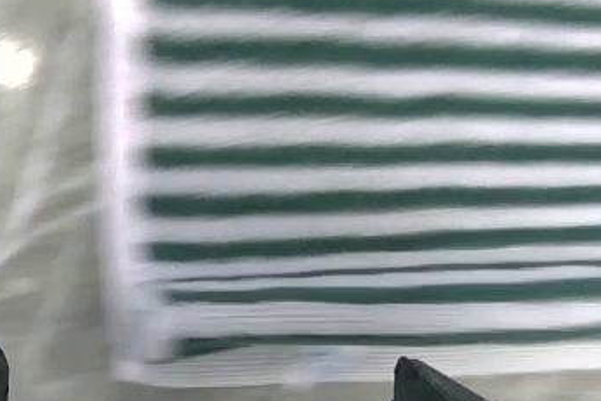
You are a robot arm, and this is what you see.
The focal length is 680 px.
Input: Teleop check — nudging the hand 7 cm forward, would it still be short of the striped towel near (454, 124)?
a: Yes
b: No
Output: a: Yes
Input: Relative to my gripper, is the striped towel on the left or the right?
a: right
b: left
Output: a: right
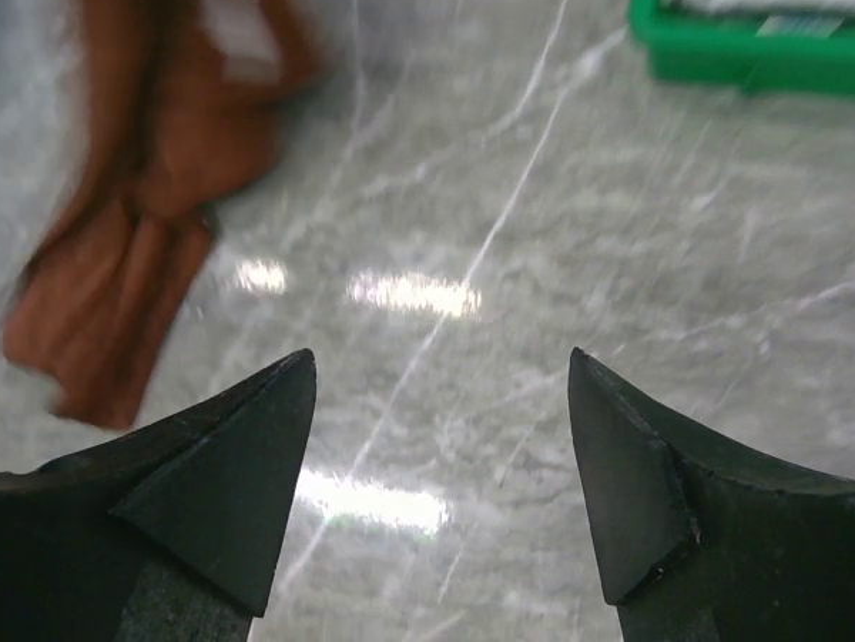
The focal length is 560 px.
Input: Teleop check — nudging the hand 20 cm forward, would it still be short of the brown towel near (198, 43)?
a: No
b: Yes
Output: b: Yes
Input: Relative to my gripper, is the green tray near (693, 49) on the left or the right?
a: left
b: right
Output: b: right
